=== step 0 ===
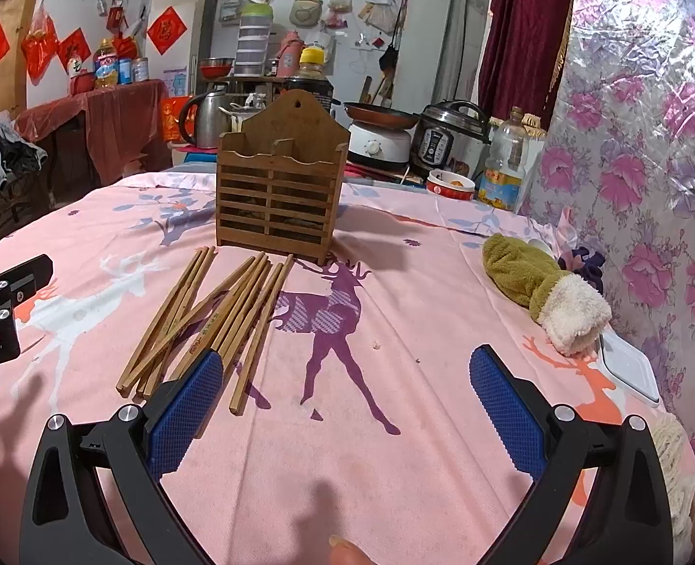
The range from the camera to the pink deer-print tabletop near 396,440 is 0.170 m.
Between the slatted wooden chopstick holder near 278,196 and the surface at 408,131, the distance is 0.740 m.
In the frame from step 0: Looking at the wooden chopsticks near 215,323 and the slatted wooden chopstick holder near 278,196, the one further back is the slatted wooden chopstick holder.
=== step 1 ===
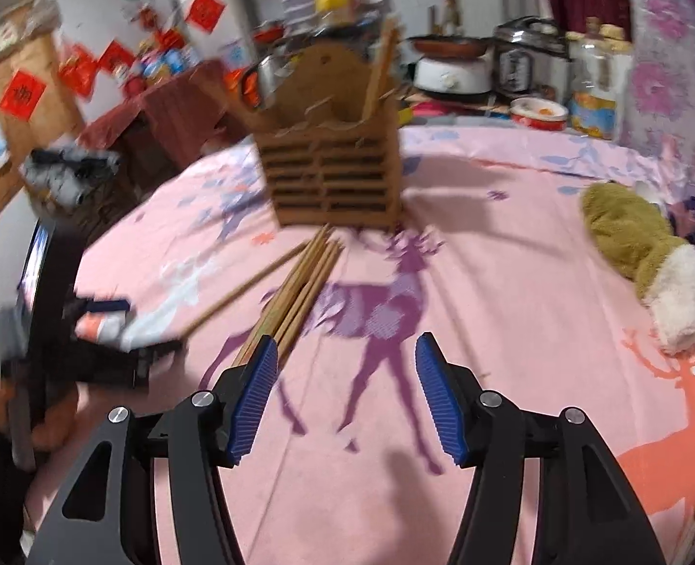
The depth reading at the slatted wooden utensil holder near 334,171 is 0.276 m.
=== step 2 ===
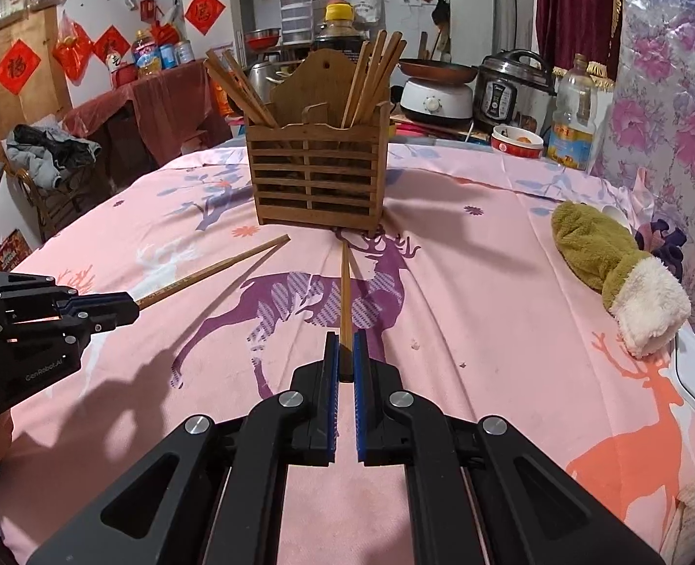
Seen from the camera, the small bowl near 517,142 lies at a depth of 0.484 m.
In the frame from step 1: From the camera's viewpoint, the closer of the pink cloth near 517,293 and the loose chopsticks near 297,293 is the pink cloth.
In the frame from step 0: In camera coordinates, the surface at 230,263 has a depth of 0.318 m.
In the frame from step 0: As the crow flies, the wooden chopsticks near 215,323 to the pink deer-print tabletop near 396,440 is 0.163 m.
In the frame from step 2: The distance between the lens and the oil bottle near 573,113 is 0.446 m.
